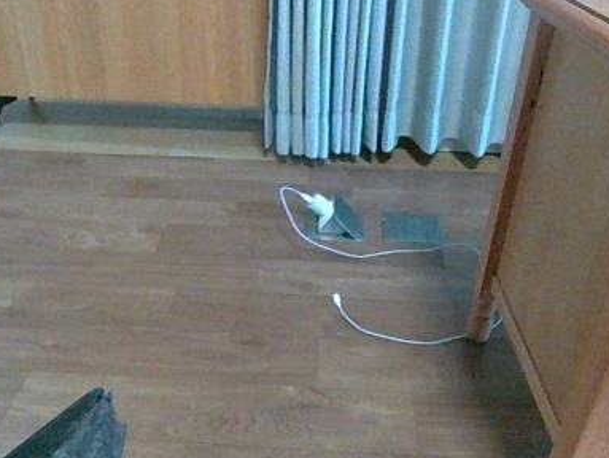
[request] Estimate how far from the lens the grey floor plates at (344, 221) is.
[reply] 1313 mm.
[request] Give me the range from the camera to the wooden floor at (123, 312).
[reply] 1040 mm.
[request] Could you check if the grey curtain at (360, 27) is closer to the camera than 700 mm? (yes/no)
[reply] No.
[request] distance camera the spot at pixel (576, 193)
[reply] 619 mm.
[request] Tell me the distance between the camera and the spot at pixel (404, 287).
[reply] 1130 mm.
